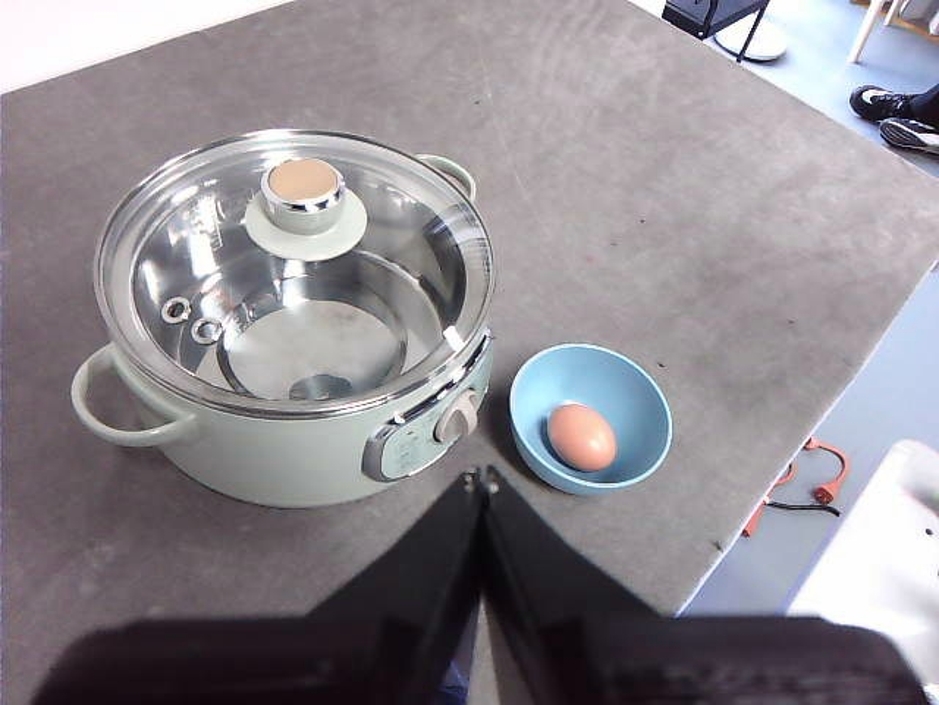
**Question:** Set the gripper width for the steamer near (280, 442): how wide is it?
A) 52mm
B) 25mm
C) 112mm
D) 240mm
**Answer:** D) 240mm

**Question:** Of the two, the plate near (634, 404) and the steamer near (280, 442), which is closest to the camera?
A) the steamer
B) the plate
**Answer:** A) the steamer

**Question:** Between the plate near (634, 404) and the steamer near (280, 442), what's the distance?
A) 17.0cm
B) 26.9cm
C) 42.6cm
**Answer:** B) 26.9cm

